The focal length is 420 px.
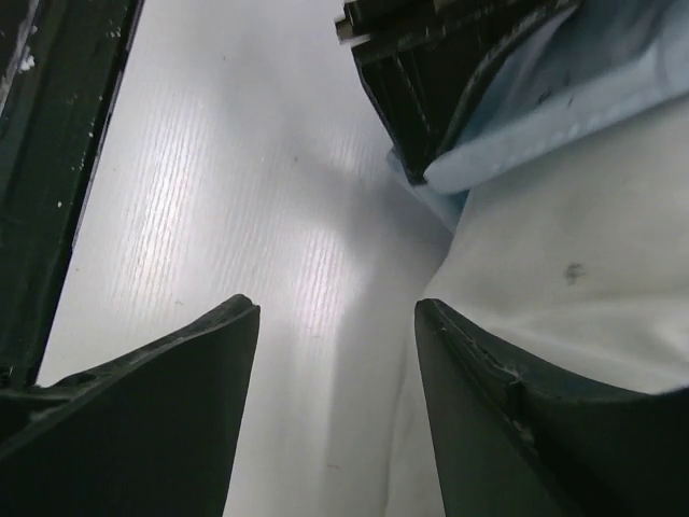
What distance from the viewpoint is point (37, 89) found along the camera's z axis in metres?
0.310

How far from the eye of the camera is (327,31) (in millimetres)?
368

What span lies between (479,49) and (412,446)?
0.260 metres

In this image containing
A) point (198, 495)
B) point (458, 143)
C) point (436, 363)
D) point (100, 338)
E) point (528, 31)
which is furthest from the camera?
point (100, 338)

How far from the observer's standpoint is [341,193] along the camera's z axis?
13.64 inches

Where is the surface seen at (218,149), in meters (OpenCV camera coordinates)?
(-0.098, -0.084, 0.332)

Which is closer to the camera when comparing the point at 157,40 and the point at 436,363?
the point at 436,363

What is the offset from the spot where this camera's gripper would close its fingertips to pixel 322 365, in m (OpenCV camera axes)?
(-0.012, 0.065, 0.171)

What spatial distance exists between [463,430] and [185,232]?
26.9cm

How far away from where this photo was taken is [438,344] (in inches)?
4.79

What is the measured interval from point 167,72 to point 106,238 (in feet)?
0.460

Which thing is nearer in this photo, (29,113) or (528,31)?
(528,31)

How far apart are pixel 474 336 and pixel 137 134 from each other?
0.310m

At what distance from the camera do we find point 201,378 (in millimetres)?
96

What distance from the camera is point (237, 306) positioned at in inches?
5.31

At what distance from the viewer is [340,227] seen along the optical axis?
341 millimetres

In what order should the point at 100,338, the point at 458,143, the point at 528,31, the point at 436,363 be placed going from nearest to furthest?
the point at 436,363 → the point at 528,31 → the point at 458,143 → the point at 100,338

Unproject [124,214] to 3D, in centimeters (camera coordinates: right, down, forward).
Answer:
(-16.1, -3.0, 31.1)

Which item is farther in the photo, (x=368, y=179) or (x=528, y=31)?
(x=368, y=179)

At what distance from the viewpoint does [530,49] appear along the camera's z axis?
207mm

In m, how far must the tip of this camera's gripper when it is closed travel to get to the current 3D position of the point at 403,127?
0.123

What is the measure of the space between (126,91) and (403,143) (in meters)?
0.231

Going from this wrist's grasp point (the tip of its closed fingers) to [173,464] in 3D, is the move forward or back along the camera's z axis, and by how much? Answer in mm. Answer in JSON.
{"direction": "back", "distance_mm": 69}

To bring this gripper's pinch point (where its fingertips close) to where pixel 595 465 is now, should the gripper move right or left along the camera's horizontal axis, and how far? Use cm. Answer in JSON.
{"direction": "right", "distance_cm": 3.5}

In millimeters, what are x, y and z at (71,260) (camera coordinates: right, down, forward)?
(-193, 4, 299)

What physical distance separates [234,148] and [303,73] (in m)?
0.089

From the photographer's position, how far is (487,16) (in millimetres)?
180
